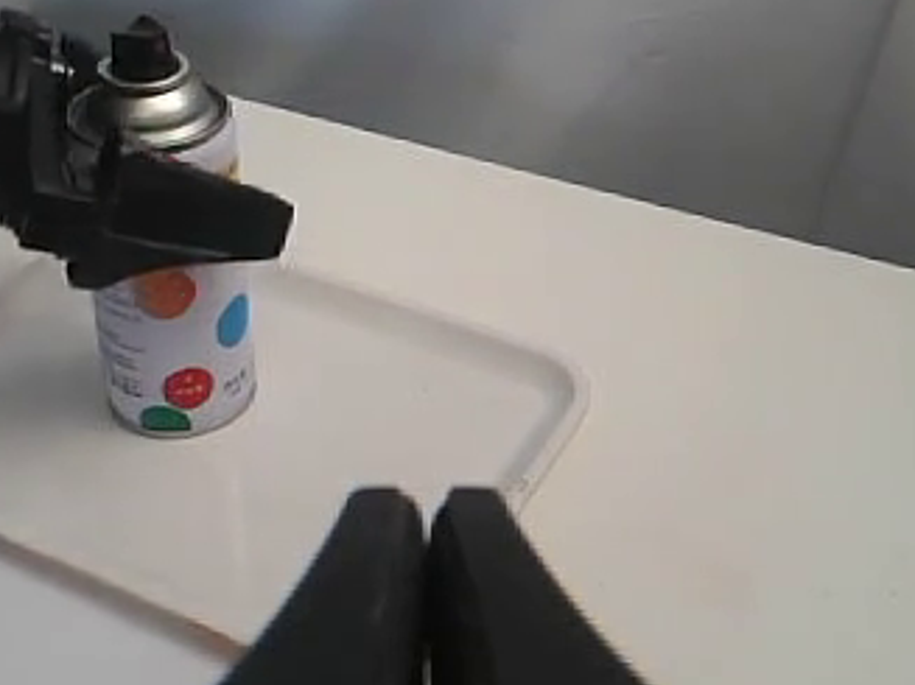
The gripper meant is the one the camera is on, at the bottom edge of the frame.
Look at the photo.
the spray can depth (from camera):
506 millimeters
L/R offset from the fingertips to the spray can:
left 82 millimeters
